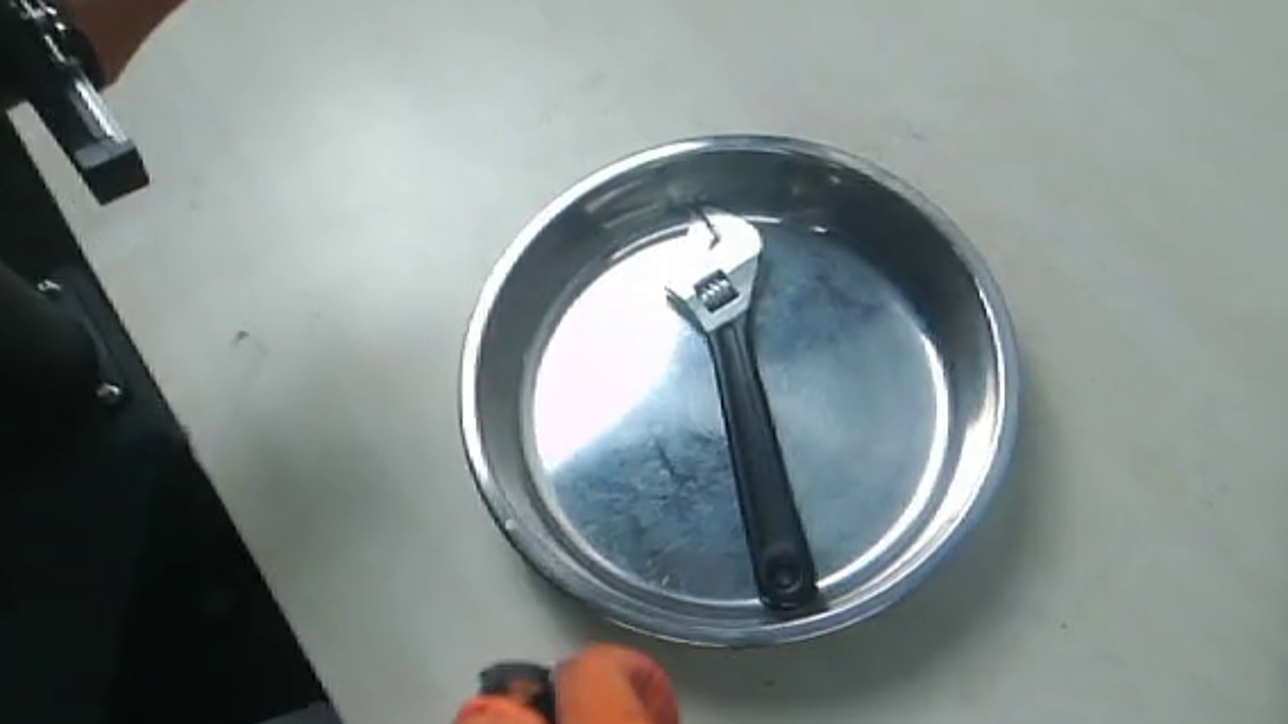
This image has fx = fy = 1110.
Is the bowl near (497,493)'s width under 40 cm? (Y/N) Y
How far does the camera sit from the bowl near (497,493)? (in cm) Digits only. 48.3
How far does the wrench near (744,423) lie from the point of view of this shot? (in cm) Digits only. 48.9
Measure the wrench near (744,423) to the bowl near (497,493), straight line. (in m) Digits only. 0.112
